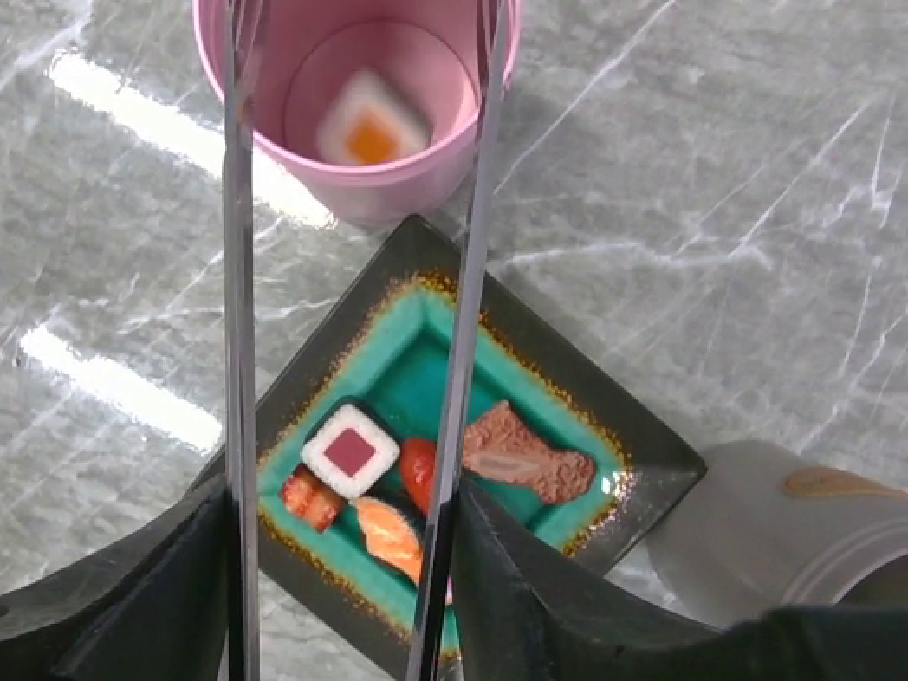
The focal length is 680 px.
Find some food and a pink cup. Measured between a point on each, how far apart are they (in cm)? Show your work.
Food: pixel (350, 451), depth ~ 36.2 cm
Pink cup: pixel (416, 37), depth ~ 35.7 cm
Difference in the image plane ~ 22.1 cm
Depth difference = 36.2 - 35.7 = 0.5 cm
Straight-line distance = sqrt(difference in the image plane**2 + depth difference**2) = sqrt(22.1**2 + 0.5**2) = 22.1 cm
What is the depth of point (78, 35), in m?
0.374
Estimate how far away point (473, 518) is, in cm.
11.5
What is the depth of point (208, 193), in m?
0.382
